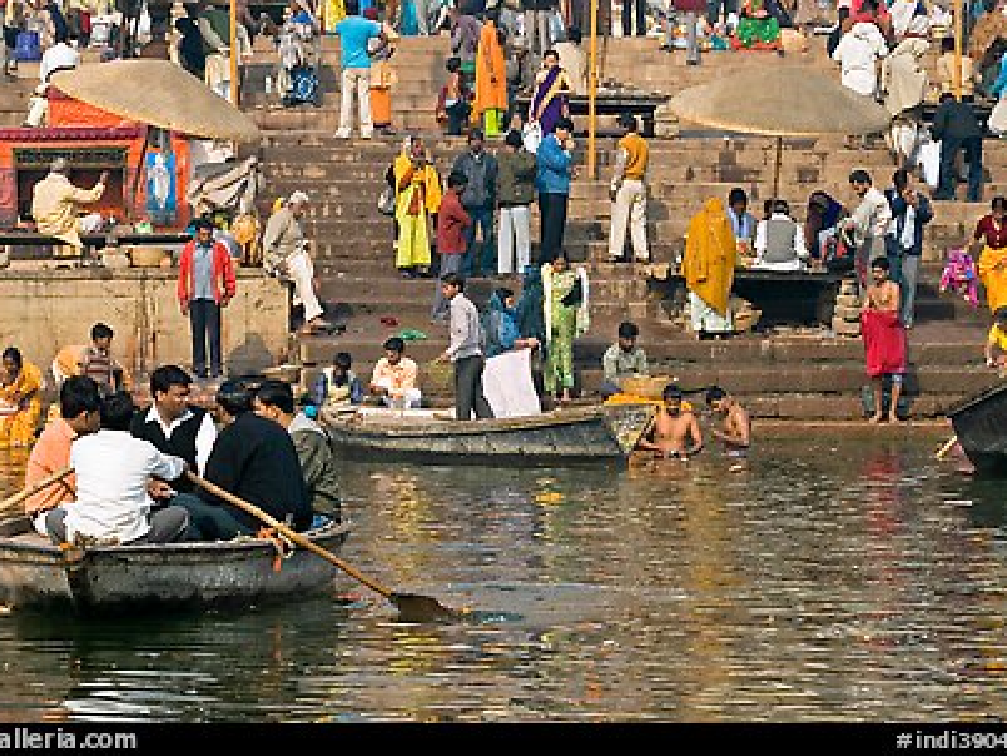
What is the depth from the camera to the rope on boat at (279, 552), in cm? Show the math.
Edge pixels: (262, 528), (281, 571)
True size across the view: about 23.4 cm
Size in pixels = sqrt((281 - 262)^2 + (571 - 528)^2) = 47 px
Focal length: about 3890 px
Depth = focal length * true size / size in pixels = 3890 * 23.4 / 47 = 1936.7 cm
